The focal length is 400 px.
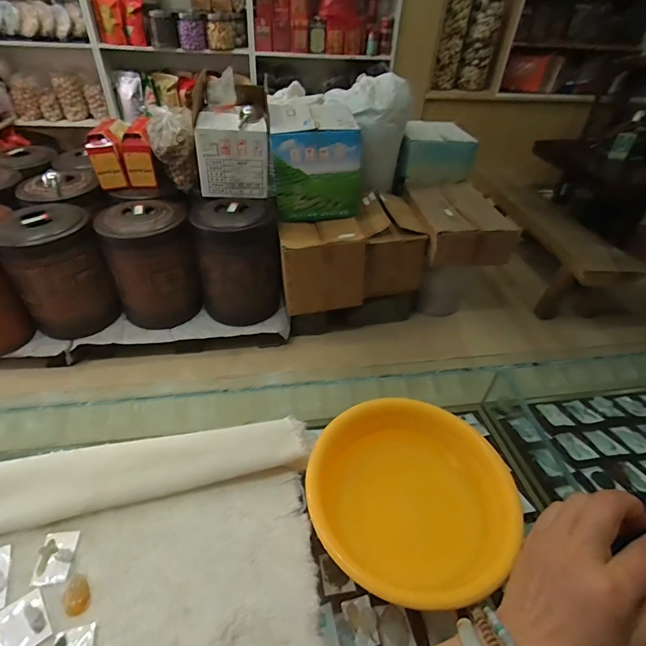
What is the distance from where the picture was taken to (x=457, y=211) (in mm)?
2041

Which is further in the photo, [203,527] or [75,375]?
[75,375]

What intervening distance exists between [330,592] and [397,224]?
1675mm

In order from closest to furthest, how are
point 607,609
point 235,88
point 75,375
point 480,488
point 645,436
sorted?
point 607,609 < point 480,488 < point 645,436 < point 235,88 < point 75,375

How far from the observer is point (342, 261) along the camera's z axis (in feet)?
5.946

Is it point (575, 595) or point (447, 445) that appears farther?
point (447, 445)

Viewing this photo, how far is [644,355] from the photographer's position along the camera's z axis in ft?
3.256

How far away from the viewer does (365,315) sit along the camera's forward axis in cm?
235.9

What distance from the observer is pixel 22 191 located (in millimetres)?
1924

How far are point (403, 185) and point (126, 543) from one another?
202.9 cm

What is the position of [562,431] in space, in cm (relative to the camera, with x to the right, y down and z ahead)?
(54.3, 24.6, 89.7)

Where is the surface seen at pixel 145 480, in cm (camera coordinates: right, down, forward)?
(-26.4, 23.4, 58.8)

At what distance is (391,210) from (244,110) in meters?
0.824

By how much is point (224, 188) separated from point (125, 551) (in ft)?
5.311

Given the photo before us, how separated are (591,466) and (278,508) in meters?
0.663

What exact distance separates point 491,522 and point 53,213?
6.225 feet

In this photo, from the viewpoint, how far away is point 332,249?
1.750 metres

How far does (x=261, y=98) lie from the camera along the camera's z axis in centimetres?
175.7

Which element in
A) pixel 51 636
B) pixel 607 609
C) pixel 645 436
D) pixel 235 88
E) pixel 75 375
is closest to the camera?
pixel 607 609

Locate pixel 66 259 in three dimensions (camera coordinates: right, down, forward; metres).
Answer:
(-1.098, -0.271, 1.698)

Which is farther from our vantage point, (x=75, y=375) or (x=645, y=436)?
(x=75, y=375)

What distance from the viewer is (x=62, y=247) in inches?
65.38

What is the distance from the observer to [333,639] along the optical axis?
0.547 metres
